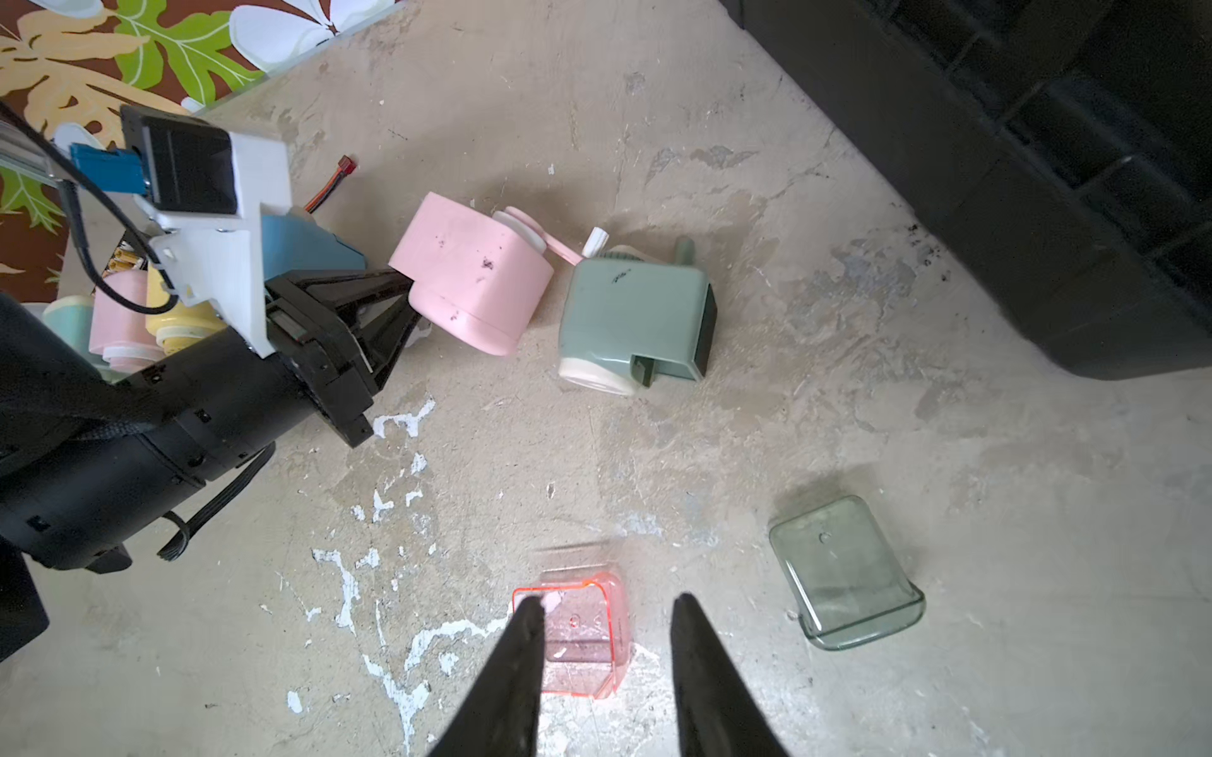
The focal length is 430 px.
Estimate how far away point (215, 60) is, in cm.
50.0
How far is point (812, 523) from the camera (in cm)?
21.0
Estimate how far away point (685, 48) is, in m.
0.311
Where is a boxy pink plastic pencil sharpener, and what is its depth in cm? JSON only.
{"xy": [473, 276], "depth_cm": 24.6}
